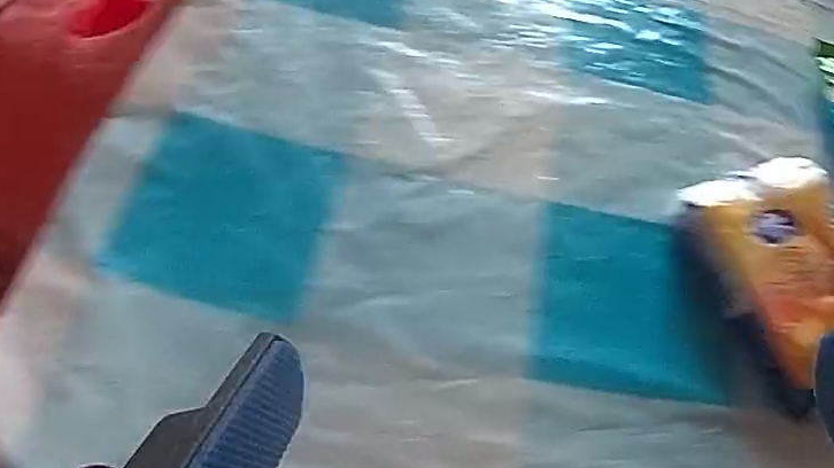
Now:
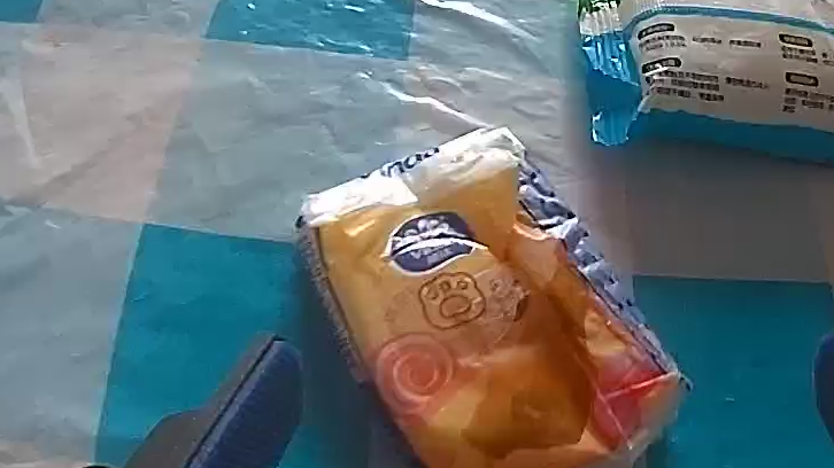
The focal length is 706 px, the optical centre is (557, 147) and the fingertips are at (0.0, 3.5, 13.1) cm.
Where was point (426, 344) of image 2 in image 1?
[786, 290]
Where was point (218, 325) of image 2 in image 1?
[625, 277]
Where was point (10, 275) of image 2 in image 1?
[430, 229]
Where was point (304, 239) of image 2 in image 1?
[687, 219]
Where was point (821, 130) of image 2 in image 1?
out of view
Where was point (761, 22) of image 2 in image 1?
out of view
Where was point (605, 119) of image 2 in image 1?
out of view
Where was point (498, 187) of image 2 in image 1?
[813, 195]
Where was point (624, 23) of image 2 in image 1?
out of view
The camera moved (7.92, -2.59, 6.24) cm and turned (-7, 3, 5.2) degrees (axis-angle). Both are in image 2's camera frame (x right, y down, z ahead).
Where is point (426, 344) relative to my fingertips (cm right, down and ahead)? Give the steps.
Match in image 1: (786, 290)
Lens distortion: small
Without the rotation = (786, 290) rotated by (7, -3, -5.2) degrees = (750, 182)
Disparity in x = 750 − 426 = 324 px
Pixels from centre = 750 − 557 = 193 px
Depth = (focal length × move right − pixels from centre × move ahead) ÷ disparity = (706 × 7.92 − 193 × 6.24) ÷ 324 = (5591.52 − 1204.32) ÷ 324 = 4387.2 ÷ 324 = 13.5 cm
Right of the camera ≈ -2.6 cm
Down from the camera ≈ 3.9 cm
From the fingertips = (right, down, depth) − fingertips = (-2.6, 3.9, 13.5) − (0.0, 3.5, 13.1) = (-2.6, 0.4, 0.4) cm
Is that point where the fingertips would close? maybe
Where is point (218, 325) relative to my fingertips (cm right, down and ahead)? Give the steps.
Match in image 1: (625, 277)
Lens distortion: too large to triangulate
Estimated depth ≈ 13.1 cm
Right of the camera ≈ -7.0 cm
Down from the camera ≈ 3.7 cm
From the fingertips = (right, down, depth) − fingertips = (-7.0, 3.7, 13.1) − (0.0, 3.5, 13.1) = (-7.0, 0.2, 0.0) cm
Is that point where the fingertips would close? no
